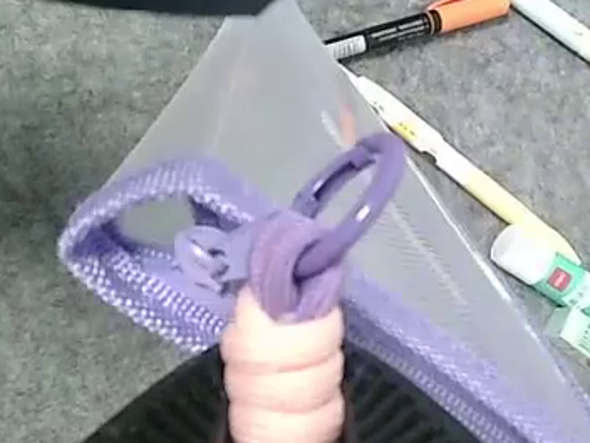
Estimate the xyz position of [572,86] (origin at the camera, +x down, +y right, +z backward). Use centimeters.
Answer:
(-6.7, 13.8, -36.8)

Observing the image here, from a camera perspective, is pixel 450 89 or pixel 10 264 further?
pixel 450 89

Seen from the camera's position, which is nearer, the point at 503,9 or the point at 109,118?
the point at 109,118

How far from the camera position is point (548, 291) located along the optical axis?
32.9cm

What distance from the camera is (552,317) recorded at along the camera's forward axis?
0.338 meters

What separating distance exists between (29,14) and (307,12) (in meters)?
0.114

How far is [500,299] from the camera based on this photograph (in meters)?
0.333

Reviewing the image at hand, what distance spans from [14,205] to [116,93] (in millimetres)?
59

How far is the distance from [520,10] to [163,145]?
0.612 feet

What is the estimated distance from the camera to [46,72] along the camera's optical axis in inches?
11.99

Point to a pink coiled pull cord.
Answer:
(282, 401)

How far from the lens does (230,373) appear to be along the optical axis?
115 millimetres

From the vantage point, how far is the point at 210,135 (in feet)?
1.034

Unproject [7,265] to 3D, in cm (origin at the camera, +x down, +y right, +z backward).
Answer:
(1.6, -10.5, -28.7)

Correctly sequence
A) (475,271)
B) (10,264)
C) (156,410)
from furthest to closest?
(475,271)
(10,264)
(156,410)

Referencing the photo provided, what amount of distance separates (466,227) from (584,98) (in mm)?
97

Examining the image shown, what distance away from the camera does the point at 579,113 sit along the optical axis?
0.366 m

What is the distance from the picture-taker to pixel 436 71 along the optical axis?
0.350 metres
